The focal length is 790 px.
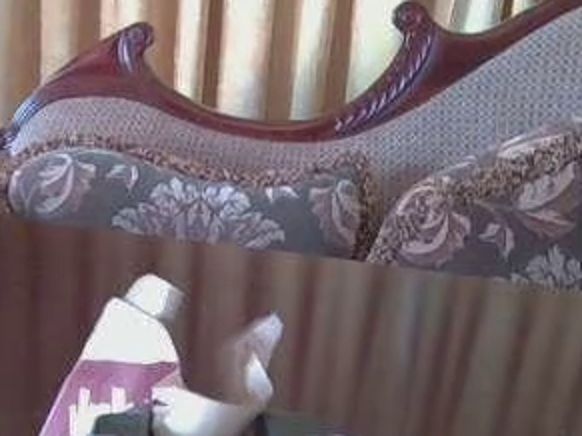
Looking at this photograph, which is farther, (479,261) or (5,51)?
(5,51)

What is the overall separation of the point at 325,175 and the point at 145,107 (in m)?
0.44

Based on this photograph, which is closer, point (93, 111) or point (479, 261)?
point (479, 261)

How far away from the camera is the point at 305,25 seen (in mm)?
2176

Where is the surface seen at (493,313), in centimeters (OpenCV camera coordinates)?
(11.2, 5.4, 46.4)

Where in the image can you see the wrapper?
(169, 379)

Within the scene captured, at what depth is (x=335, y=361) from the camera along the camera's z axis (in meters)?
0.38

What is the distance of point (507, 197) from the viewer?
142.2 centimetres

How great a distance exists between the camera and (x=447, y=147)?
1.62m

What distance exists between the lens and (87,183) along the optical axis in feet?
4.77

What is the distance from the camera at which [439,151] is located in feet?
5.33

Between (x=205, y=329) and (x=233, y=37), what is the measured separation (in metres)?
1.88

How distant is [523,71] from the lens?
5.313 ft

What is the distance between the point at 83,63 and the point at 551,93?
0.96 metres

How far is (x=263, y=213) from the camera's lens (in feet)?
4.85

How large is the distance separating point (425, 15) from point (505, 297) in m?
1.25

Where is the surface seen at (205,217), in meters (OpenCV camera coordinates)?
(-0.163, -0.002, 1.470)

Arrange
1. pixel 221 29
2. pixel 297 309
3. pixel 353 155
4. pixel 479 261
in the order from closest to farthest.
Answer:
1. pixel 297 309
2. pixel 479 261
3. pixel 353 155
4. pixel 221 29
